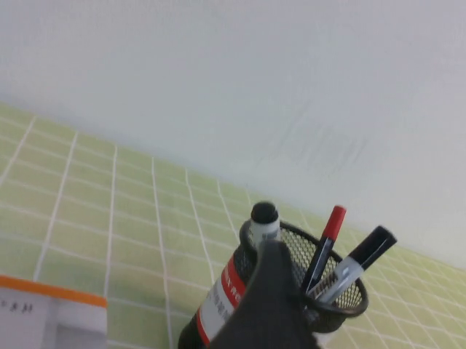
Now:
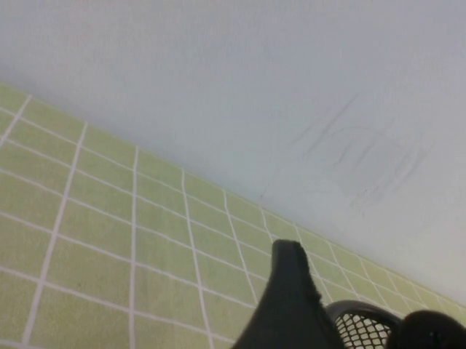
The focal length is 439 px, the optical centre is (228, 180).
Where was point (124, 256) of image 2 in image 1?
[153, 221]
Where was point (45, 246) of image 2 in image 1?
[108, 218]
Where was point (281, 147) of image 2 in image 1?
[255, 145]
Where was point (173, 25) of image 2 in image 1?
[168, 71]
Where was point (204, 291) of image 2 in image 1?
[205, 241]
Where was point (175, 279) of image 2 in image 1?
[186, 234]
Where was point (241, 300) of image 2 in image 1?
[229, 245]
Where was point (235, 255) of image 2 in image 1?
[226, 221]
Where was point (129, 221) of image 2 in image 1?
[154, 203]
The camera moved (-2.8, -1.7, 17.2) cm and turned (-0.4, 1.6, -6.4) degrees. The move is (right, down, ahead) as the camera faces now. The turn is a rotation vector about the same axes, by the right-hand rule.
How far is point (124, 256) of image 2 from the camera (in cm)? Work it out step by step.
Same point in image 1: (153, 221)
Lens distortion: small
Without the rotation = (153, 221) rotated by (0.4, -1.6, 6.4) degrees = (136, 209)
Disparity in y = 209 - 256 = -47 px
Pixels from centre = 209 - 180 = 29 px
Depth = (focal length * move down - pixels from centre * move ahead) / disparity = (439 * (-1.7) - 29 * 17.2) / (-47) = (-746.3 - 498.8) / (-47) = -1245.1 / (-47) = 26.5 cm
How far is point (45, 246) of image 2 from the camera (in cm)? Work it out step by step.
Same point in image 1: (108, 218)
Lens distortion: small
Without the rotation = (108, 218) rotated by (0.4, -1.6, 6.4) degrees = (91, 201)
Disparity in x = 91 - 45 = 46 px
Pixels from centre = 91 - 228 = -137 px
Depth = (focal length * move right - pixels from centre * move ahead) / disparity = (439 * (-2.8) - (-137) * 17.2) / 46 = (-1229.2 - (-2356.4)) / 46 = 1127.2 / 46 = 24.5 cm
